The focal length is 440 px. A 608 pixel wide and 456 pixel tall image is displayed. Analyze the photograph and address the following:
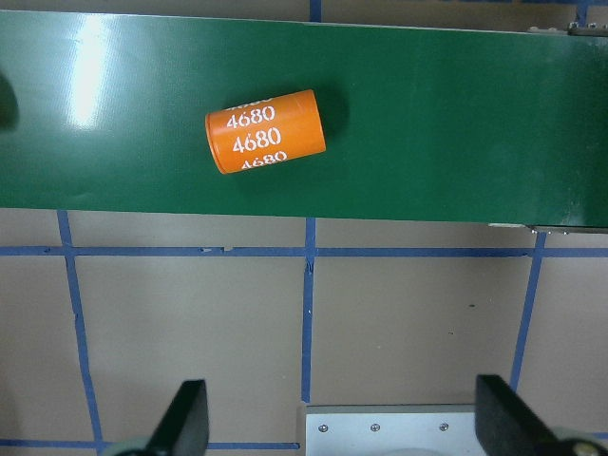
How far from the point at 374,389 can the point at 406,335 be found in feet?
0.248

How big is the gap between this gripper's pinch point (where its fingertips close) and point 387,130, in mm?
236

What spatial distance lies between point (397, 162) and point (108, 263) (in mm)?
306

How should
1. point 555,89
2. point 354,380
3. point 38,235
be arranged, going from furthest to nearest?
point 354,380, point 38,235, point 555,89

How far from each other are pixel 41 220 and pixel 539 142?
461mm

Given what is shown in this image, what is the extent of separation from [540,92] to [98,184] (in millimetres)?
355

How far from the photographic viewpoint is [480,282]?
467 millimetres

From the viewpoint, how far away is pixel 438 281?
0.465 m

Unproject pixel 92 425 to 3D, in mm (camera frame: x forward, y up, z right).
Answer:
(515, -230, -249)

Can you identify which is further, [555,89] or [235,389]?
[235,389]

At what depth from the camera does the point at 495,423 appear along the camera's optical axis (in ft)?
0.425

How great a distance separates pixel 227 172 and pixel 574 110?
0.274 meters

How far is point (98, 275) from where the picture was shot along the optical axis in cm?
45.7

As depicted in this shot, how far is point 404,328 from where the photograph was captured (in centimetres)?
48.2

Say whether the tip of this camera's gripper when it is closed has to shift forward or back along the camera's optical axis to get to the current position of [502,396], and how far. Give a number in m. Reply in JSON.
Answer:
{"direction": "back", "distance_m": 0.033}

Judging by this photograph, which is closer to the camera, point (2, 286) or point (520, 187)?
point (520, 187)

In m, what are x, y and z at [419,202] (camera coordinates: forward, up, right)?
(0.362, 0.021, 0.093)

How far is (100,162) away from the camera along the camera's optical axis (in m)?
0.350

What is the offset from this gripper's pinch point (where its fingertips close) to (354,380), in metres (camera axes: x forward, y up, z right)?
(0.341, -0.115, 0.044)

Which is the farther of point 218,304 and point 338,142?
point 218,304

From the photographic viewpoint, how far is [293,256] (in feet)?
1.491

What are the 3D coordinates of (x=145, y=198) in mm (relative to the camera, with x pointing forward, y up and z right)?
(357, 24, -129)

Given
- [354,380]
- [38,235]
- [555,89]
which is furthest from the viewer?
[354,380]

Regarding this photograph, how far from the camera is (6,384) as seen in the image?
495 mm

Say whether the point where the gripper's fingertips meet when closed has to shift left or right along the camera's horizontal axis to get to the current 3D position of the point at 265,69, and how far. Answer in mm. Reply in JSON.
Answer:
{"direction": "left", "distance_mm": 42}

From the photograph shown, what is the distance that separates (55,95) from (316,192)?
8.43 inches

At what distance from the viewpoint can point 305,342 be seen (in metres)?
0.485
